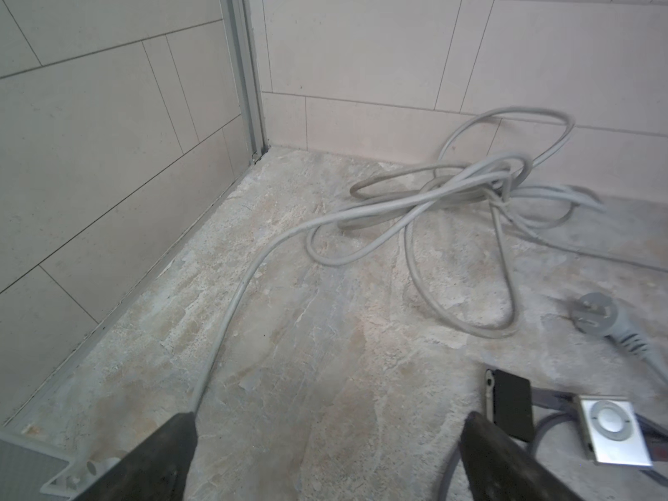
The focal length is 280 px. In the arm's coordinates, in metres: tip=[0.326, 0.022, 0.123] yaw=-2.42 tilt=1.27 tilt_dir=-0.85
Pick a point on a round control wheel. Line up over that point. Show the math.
Round control wheel: at (611, 420)
Spot straight below the gripper: (327, 490)
Offset right in the image ≈ 0.188 m
Offset up in the image ≈ 0.030 m
Image right, in the arm's axes = (cos(yaw), sin(yaw)) = (cos(-2.42), sin(-2.42)) = (-0.751, -0.661)
Image up, in the arm's axes = (-sin(yaw), cos(yaw)) = (0.661, -0.751)
Move = offset right × image right + offset up × image up = 0.188 × (-0.751, -0.661) + 0.030 × (0.661, -0.751) = (-0.121, -0.147) m
New position = tip + move = (0.326, 0.022) + (-0.121, -0.147) = (0.205, -0.125) m
Distance to move = √((-0.121)² + (-0.147)²) = 0.190 m
Lined up already (within 0.02 m)? 0.190 ≥ 0.02, so no
